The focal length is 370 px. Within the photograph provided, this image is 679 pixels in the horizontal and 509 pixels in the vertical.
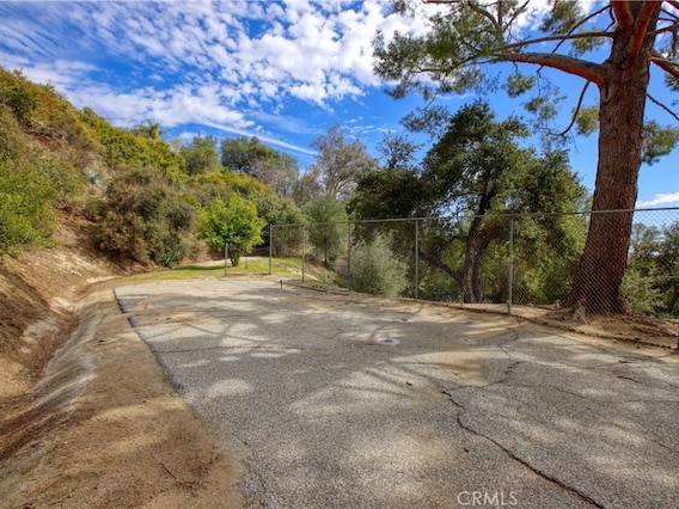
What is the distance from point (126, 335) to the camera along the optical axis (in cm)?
526

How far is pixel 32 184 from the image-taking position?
6595 mm

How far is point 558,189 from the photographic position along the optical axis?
11.2 m

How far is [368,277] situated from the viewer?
1708cm

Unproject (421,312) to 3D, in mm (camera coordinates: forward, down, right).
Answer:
(7364, 1155, 1631)

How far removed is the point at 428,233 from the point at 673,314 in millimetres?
9609

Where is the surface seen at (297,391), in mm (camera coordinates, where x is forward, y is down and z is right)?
(3268, 1214, -376)

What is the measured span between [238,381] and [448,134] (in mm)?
10695

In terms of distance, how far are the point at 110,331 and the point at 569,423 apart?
5833 mm

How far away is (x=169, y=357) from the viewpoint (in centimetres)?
417

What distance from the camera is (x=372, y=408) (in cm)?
293

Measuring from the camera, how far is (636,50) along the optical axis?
19.7 feet

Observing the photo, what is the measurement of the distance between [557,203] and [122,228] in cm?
1656

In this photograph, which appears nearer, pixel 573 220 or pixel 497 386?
pixel 497 386

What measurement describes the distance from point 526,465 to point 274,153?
165 feet

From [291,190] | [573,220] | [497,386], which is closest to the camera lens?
[497,386]

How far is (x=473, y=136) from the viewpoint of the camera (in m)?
11.5

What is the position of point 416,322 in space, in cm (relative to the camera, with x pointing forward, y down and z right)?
(638, 117, 133)

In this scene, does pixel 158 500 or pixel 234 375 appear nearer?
pixel 158 500

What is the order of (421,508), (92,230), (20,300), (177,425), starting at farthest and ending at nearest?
(92,230) > (20,300) > (177,425) > (421,508)

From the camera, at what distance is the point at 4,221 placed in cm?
611

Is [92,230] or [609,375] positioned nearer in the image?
[609,375]

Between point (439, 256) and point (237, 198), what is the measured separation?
1042 centimetres
